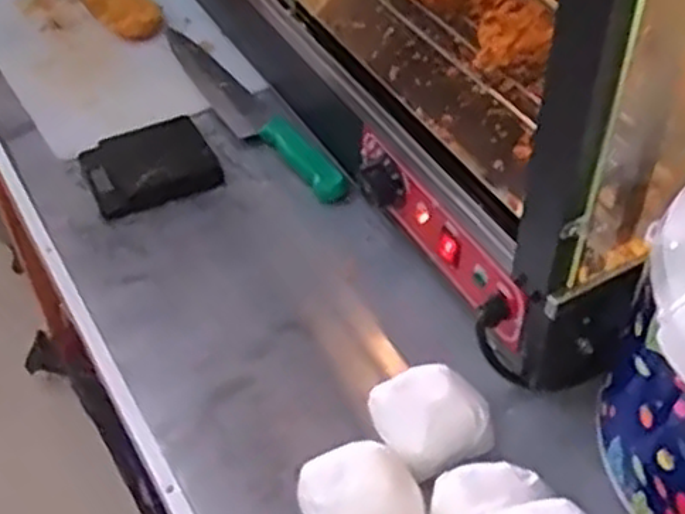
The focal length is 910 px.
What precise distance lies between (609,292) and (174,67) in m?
0.58

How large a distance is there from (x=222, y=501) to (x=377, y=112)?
354 millimetres

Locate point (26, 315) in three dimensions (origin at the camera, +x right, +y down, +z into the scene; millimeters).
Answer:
(-628, 115, 1791)

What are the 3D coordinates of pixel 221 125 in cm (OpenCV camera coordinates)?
(-13.0, -14.1, 96.8)

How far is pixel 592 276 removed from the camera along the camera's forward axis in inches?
25.83

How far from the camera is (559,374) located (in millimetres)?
720

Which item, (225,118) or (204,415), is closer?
(204,415)

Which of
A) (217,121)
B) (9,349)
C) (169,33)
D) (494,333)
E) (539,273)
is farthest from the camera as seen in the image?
(9,349)

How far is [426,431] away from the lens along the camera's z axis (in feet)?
2.15

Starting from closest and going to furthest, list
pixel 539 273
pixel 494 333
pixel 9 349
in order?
pixel 539 273, pixel 494 333, pixel 9 349

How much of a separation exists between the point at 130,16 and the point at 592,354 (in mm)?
696

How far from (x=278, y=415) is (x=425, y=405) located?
12.9 cm

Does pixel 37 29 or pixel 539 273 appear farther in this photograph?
pixel 37 29

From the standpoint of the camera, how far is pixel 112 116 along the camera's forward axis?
94.2 centimetres

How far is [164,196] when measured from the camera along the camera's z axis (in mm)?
889

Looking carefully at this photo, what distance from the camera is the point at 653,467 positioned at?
592 millimetres

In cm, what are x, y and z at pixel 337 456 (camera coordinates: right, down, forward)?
(-0.4, 13.9, 64.1)

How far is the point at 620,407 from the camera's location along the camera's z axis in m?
0.65

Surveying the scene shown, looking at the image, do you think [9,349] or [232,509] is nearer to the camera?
[232,509]

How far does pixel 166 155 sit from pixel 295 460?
36.8cm

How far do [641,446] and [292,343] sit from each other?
0.28 metres

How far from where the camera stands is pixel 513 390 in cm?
74.6

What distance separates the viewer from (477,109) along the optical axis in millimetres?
775
